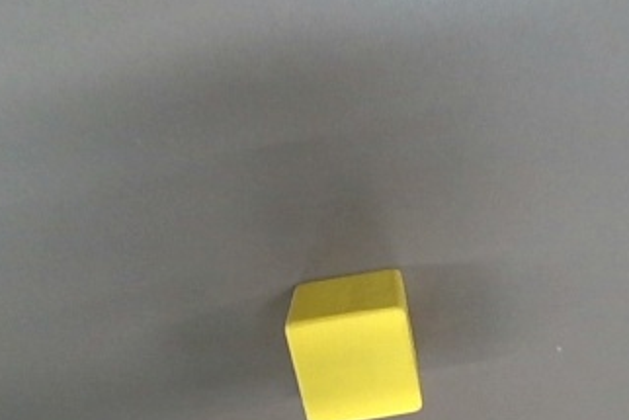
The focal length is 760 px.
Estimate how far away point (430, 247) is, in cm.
34.6
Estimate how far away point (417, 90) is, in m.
0.32
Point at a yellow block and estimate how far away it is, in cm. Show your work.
Location: (350, 340)
Opposite edges: (292, 358), (411, 339)
Span in the image = sqrt((411 - 292)^2 + (358 - 339)^2) = 121 px
Physical span: about 5.0 cm
Depth = focal length * physical span / span in the image = 760 * 5.0 / 121 = 31.4 cm
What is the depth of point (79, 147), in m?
0.33
